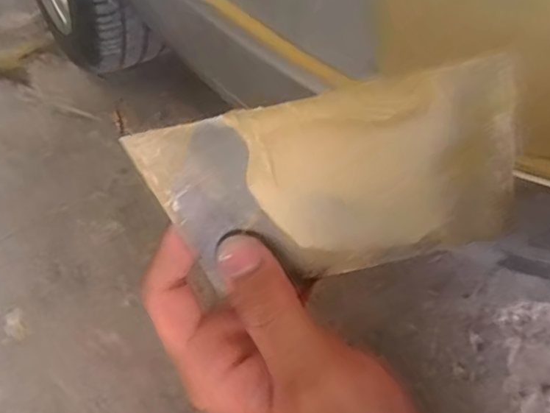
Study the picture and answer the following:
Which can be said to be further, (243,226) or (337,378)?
(243,226)

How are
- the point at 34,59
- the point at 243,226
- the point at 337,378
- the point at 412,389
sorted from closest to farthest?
the point at 337,378
the point at 243,226
the point at 412,389
the point at 34,59

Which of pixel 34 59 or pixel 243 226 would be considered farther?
pixel 34 59

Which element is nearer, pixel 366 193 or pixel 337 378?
pixel 337 378

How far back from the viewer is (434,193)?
237 millimetres

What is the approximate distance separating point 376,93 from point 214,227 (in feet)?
0.26

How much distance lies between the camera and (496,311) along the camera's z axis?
0.87m

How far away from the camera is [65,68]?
3.496 ft

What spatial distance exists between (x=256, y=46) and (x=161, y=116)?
1.935ft

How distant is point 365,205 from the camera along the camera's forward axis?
234mm

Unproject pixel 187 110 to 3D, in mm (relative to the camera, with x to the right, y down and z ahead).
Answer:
(-161, -171, 1015)

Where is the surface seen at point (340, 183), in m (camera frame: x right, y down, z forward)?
(0.024, -0.009, 0.228)

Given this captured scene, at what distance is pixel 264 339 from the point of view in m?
0.21

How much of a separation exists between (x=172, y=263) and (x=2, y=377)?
2.089 ft

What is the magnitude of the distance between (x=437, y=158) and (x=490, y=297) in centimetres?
71.2

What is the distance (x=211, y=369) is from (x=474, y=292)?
73.2cm

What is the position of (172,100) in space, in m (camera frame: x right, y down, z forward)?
(-0.190, -0.191, 1.021)

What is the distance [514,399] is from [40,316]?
2.161 ft

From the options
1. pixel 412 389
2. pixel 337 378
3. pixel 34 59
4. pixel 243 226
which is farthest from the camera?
pixel 34 59

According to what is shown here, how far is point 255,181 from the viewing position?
0.22m

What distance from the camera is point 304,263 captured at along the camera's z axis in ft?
0.77

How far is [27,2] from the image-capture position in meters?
1.16

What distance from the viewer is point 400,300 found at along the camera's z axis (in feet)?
2.72
